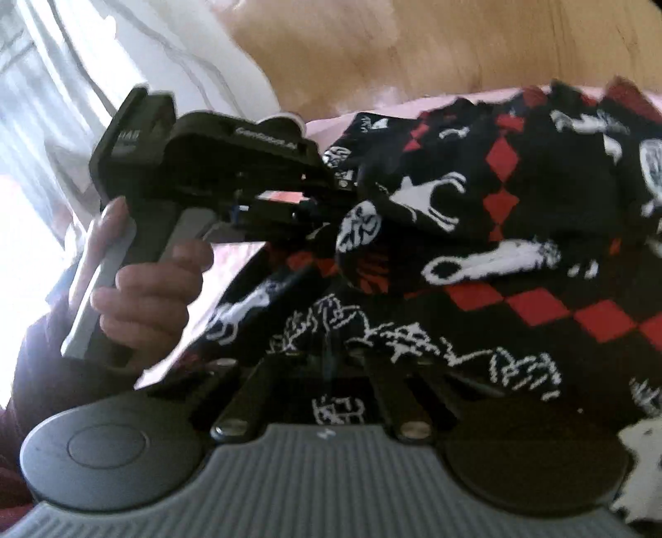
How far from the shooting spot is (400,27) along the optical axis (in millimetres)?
339

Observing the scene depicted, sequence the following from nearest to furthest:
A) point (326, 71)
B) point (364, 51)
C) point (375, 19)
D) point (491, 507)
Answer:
point (491, 507)
point (375, 19)
point (364, 51)
point (326, 71)

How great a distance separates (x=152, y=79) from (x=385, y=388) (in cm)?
99.1

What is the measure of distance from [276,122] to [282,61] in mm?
216

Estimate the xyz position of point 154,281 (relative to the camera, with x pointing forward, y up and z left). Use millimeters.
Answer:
(152, -6, 100)

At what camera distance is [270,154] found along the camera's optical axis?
0.510 feet

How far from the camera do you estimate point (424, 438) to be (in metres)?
0.053

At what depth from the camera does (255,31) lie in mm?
499

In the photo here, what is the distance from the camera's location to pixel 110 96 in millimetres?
920

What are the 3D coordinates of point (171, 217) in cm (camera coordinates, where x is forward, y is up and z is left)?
(16.5, 3.3, 9.7)

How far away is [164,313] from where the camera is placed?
0.157 m

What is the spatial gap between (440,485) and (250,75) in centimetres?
86.4

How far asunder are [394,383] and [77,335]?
0.188m

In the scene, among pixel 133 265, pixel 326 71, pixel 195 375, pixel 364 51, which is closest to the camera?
pixel 195 375

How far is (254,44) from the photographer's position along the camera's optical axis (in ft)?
1.764

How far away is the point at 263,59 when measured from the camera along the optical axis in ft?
1.852

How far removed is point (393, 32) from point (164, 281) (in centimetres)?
46.4

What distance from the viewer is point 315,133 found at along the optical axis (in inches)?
21.22

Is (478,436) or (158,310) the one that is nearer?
(478,436)

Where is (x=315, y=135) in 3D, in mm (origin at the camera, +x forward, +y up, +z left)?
(537, 259, 30)

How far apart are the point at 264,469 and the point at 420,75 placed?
51.8 centimetres

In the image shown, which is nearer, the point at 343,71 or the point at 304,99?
the point at 343,71

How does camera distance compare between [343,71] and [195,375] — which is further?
[343,71]
